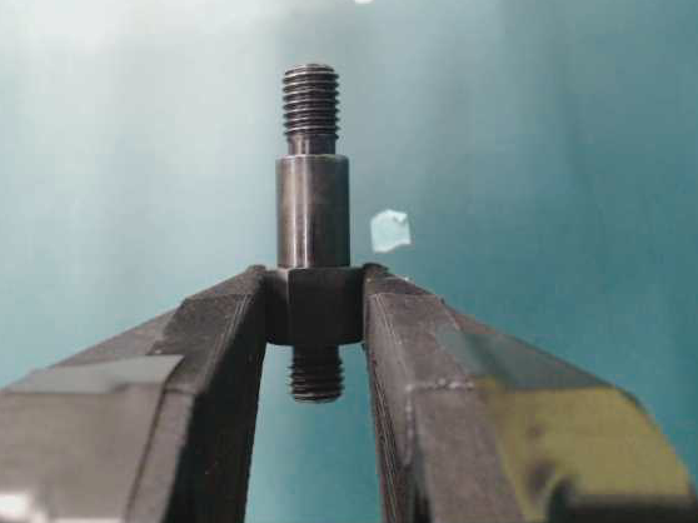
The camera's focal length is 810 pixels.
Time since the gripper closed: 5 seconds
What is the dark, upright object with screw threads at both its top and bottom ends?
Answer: It is a threaded shaft or stud, like a shoulder bolt.
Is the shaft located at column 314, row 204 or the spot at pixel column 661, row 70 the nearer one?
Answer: The shaft located at column 314, row 204.
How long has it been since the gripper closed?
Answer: 5 seconds
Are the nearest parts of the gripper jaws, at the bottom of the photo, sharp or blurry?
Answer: Blurry
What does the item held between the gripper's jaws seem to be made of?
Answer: It seems to be made of dark metal.
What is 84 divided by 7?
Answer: 12
